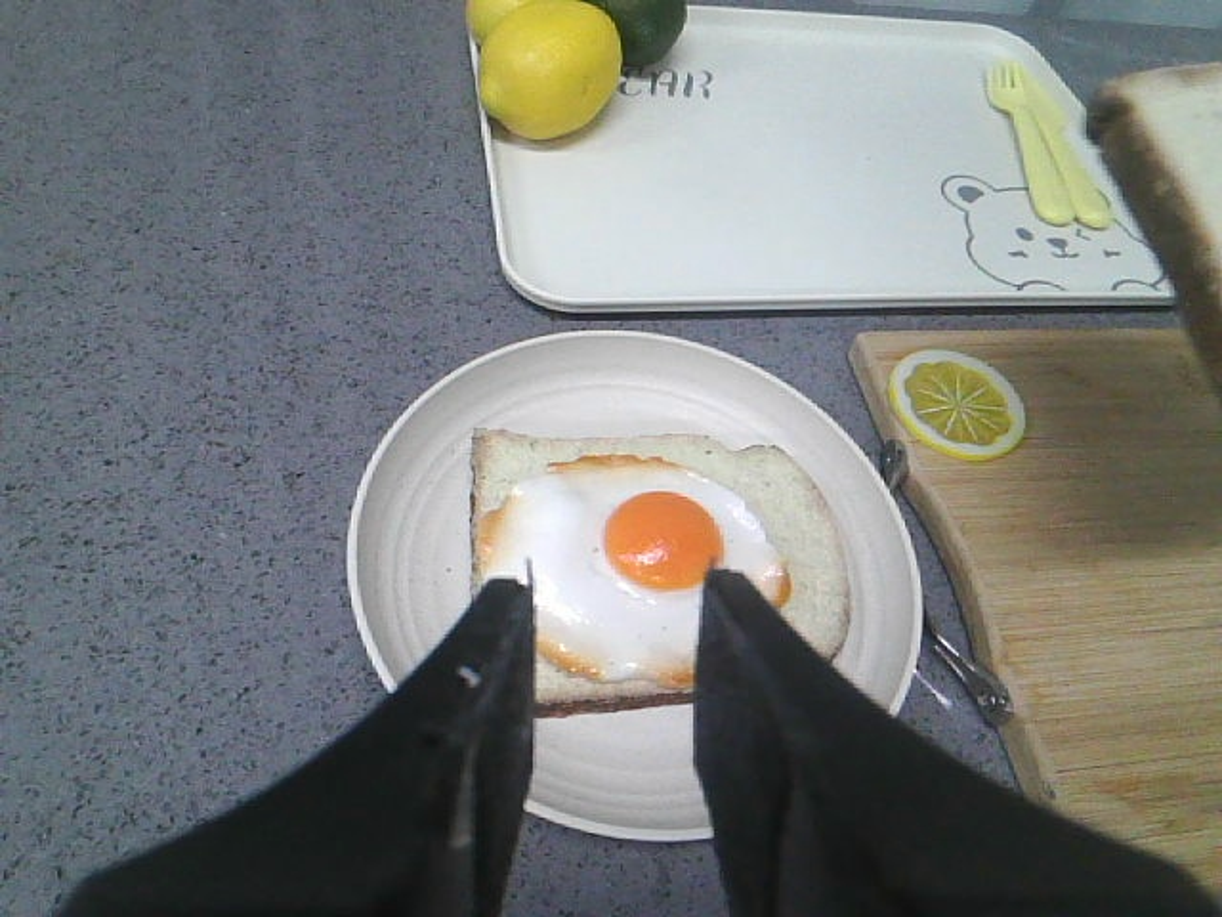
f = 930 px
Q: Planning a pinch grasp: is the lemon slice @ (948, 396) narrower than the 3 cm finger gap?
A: No.
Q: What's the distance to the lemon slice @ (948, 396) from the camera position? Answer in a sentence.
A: The z-distance from the camera to the lemon slice @ (948, 396) is 40.1 cm.
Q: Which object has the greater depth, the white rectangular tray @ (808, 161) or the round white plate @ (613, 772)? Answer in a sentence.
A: Of the white rectangular tray @ (808, 161) and the round white plate @ (613, 772), the camera is farther from the white rectangular tray.
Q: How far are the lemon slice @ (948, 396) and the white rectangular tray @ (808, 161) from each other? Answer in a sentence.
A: The real-world distance between the lemon slice @ (948, 396) and the white rectangular tray @ (808, 161) is approximately 19.0 cm.
